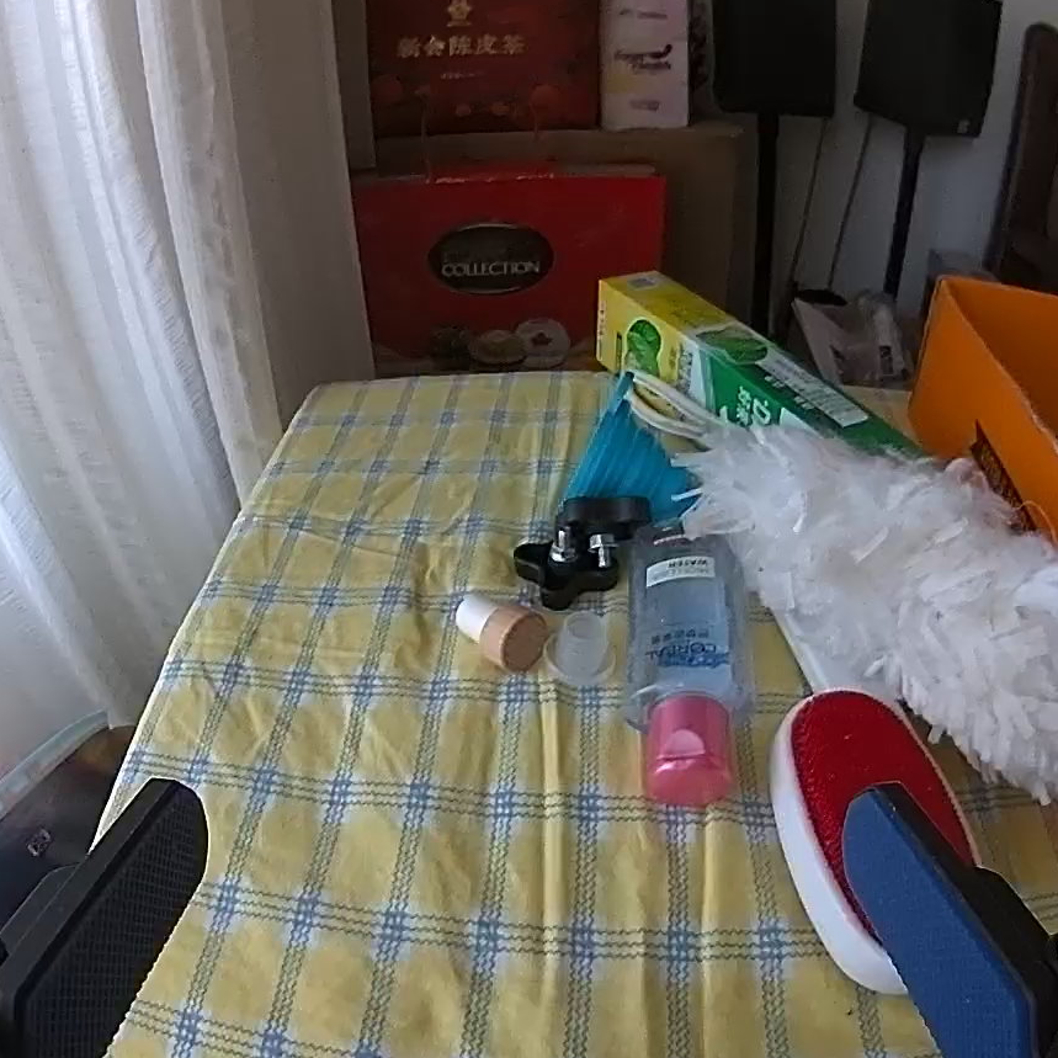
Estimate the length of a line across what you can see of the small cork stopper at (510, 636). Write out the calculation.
Actual size ≈ 3.8 cm
Endpoints: (454, 617), (545, 648)
Size in the image = √((545 - 454)² + (648 - 617)²) = 96 px
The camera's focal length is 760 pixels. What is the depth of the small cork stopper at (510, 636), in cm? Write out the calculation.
Depth = focal length · actual size / size in the image = 760 · 3.8 / 96 = 30.1 cm
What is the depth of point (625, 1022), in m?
0.189
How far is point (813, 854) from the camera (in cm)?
20.3
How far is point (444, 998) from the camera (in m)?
0.198
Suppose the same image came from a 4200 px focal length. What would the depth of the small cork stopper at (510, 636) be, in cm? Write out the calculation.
Depth = focal length · actual size / size in the image = 4200 · 3.8 / 96 = 166.2 cm
